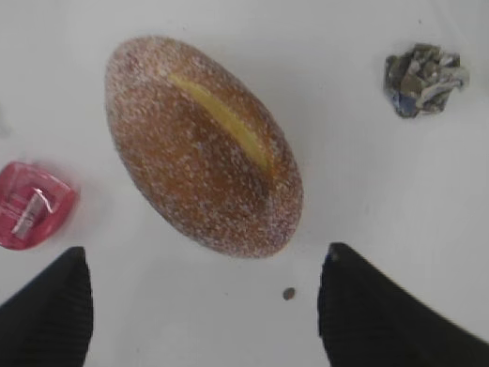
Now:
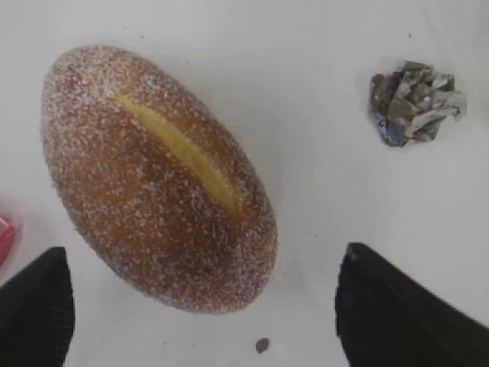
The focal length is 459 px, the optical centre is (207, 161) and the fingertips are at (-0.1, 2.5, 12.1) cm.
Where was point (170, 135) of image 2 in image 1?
[214, 105]
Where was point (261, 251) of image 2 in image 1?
[289, 203]
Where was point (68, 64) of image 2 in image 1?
[127, 51]
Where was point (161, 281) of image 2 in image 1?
[206, 223]
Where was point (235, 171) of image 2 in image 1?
[268, 133]
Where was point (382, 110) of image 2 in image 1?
[395, 86]
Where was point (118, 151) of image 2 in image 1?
[172, 118]
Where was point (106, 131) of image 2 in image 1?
[162, 102]
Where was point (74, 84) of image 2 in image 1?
[132, 66]
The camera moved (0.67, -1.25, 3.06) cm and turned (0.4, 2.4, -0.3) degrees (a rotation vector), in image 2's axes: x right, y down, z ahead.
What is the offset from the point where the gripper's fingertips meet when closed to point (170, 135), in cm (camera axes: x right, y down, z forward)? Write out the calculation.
Match in image 1: (214, 105)
Lens distortion: small
With the camera's turn undone = (214, 105) rotated by (-0.4, -2.4, 0.3) degrees = (195, 108)
Disparity in y = 108 − 135 = -27 px
Pixels from centre = 108 − 161 = -53 px
Depth = (focal length × move down − pixels from centre × move ahead) / disparity = (459 × (-1.25) − (-53) × 3.06) / (-27) = (-573.75 − (-162.18)) / (-27) = -411.57 / (-27) = 15.2 cm
Right of the camera = (x − centre x) × depth / focal length = (170 − 207) × 15.2 / 459 = -1.2 cm
Down from the camera = (y − centre y) × depth / focal length = (135 − 161) × 15.2 / 459 = -0.9 cm
Offset = (right, down, depth) − fingertips = (-1.2, -0.9, 15.2) − (-0.1, 2.5, 12.1) = (-1.1, -3.4, 3.1) cm
Is that point where the fingertips would close? no
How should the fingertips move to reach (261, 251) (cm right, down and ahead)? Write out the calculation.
Match in image 1: (289, 203)
Lens distortion: small
With the camera's turn undone = (289, 203) rotated by (-0.4, -2.4, 0.3) degrees = (269, 206)
Disparity in y = 206 − 251 = -45 px
Pixels from centre = 206 − 161 = 45 px
Depth = (focal length × move down − pixels from centre × move ahead) / disparity = (459 × (-1.25) − 45 × 3.06) / (-45) = (-573.75 − 137.7) / (-45) = -711.45 / (-45) = 15.8 cm
Right of the camera = (x − centre x) × depth / focal length = (261 − 207) × 15.8 / 459 = 1.9 cm
Down from the camera = (y − centre y) × depth / focal length = (251 − 161) × 15.8 / 459 = 3.1 cm
Offset = (right, down, depth) − fingertips = (1.9, 3.1, 15.8) − (-0.1, 2.5, 12.1) = (2.0, 0.6, 3.7) cm
Is that point where the fingertips would close? no
